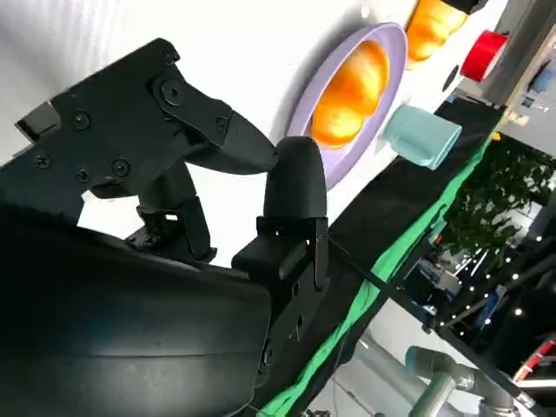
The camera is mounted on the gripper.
**Question:** whats closer to the camera point <30, 20> or the mug at pixel <421, 138>
**Answer:** point <30, 20>

**Question:** Point <479, 215> vs point <491, 290>: is the first one farther from the camera?
**Answer:** no

**Question:** What depth does the camera see point <425, 78> at (feet)?
**Answer:** 1.8 feet

**Question:** Depth of point <535, 40> from the viewer (feet)?
**Answer:** 5.5 feet

**Question:** i need the depth for point <468, 375>
Measure in feet.
**Answer:** 4.3 feet

**Question:** What's the camera depth reading for point <532, 105> (feet)?
**Answer:** 6.4 feet

